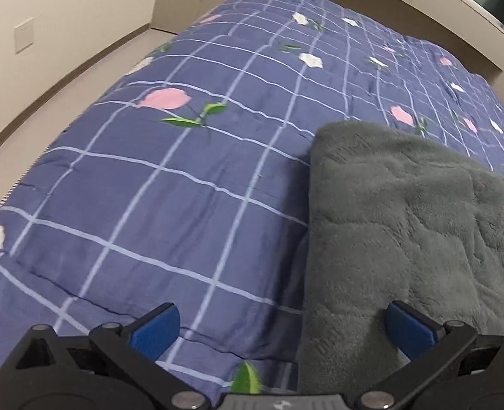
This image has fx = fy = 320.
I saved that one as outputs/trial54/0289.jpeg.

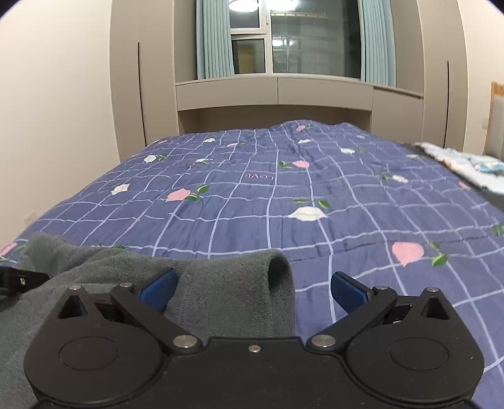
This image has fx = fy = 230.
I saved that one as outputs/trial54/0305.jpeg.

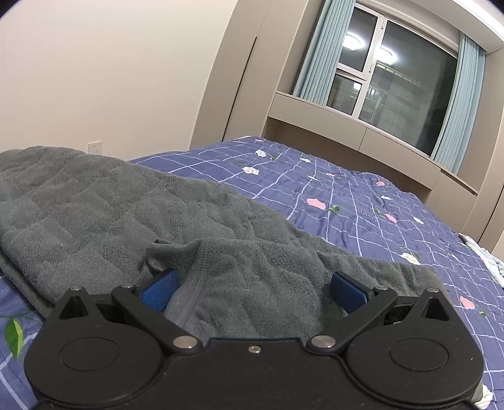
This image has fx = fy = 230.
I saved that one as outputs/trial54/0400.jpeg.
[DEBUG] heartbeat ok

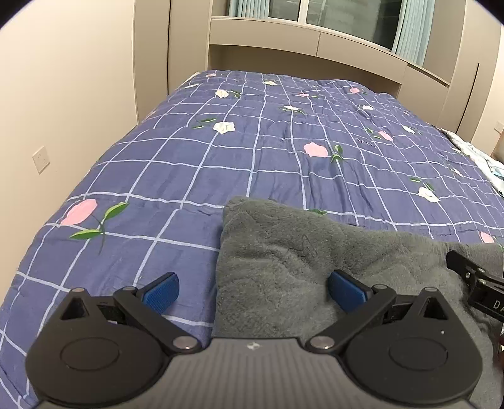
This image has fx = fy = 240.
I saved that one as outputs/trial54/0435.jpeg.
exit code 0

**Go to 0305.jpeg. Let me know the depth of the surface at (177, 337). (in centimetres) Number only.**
5.7

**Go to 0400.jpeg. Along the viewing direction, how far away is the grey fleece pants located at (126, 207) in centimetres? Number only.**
19.2

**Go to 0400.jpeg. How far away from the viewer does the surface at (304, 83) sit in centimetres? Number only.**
180.4

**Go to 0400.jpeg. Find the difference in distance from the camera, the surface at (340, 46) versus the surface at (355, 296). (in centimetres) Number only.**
149.0

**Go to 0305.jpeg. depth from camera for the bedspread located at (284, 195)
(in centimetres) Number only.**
38.9

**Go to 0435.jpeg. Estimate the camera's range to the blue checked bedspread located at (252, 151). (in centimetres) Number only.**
34.2

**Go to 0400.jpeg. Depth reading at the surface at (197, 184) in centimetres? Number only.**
25.4

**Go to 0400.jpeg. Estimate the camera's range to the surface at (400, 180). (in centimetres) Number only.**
156.9

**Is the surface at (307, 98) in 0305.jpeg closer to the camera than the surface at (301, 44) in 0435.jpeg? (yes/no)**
no

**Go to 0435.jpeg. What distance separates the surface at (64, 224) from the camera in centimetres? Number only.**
19.0

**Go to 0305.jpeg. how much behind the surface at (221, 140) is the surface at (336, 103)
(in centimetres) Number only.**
53.7

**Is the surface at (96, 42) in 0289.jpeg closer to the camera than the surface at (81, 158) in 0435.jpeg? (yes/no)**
no

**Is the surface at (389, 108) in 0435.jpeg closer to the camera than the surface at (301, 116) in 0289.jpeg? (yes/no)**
no

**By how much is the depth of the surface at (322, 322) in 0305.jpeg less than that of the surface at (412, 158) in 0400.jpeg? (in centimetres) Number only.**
123.3

